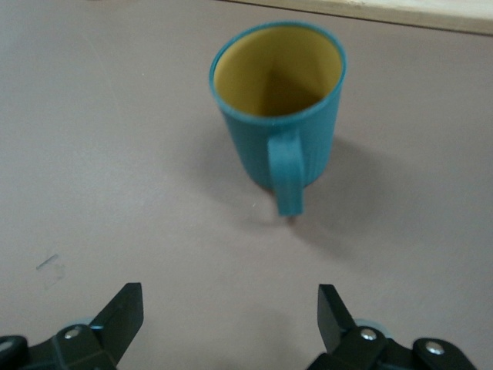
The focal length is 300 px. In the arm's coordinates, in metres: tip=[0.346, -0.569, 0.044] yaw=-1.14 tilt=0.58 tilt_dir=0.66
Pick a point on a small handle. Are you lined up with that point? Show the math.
Small handle: at (286, 165)
Where the gripper would land: (245, 310)
Error right in the picture: about 0.037 m
Error up in the picture: about 0.064 m
Picture right, in the arm's axes = (cos(yaw), sin(yaw)) = (cos(-1.14), sin(-1.14)) = (0.418, -0.909)
Picture up, in the arm's axes = (-sin(yaw), cos(yaw)) = (0.909, 0.418)
Move = error right * picture right + error up * picture up = 0.037 * (0.418, -0.909) + 0.064 * (0.909, 0.418) = (0.074, -0.007) m
Target = tip + move = (0.346, -0.569) + (0.074, -0.007) = (0.420, -0.576) m
Distance to move = sqrt(0.074^2 + (-0.007)^2) = 0.074 m
Lined up (within 0.02 m)? 0.074 >= 0.02, so no
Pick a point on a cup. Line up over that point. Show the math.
Cup: at (276, 77)
Where the gripper would land: (245, 310)
Error right in the picture: about 0.035 m
Error up in the picture: about 0.155 m
Picture right, in the arm's axes = (cos(yaw), sin(yaw)) = (cos(-1.14), sin(-1.14)) = (0.418, -0.909)
Picture up, in the arm's axes = (-sin(yaw), cos(yaw)) = (0.909, 0.418)
Move = error right * picture right + error up * picture up = 0.035 * (0.418, -0.909) + 0.155 * (0.909, 0.418) = (0.156, 0.033) m
Target = tip + move = (0.346, -0.569) + (0.156, 0.033) = (0.502, -0.536) m
Distance to move = sqrt(0.156^2 + 0.033^2) = 0.159 m
Lined up already (within 0.02 m)? 0.159 >= 0.02, so no
